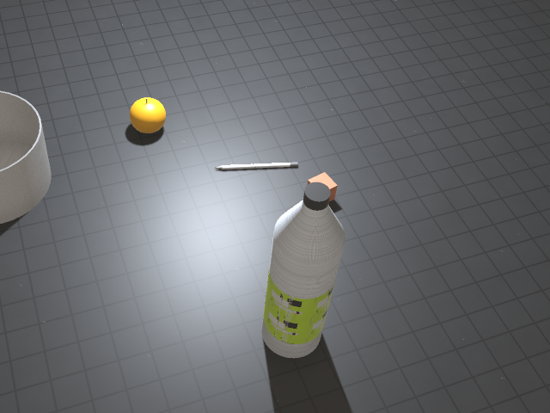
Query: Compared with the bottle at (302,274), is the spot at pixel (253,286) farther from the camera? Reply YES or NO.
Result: YES.
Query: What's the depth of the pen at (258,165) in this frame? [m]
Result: 1.250
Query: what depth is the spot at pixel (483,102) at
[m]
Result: 1.421
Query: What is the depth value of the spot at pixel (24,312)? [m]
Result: 1.030
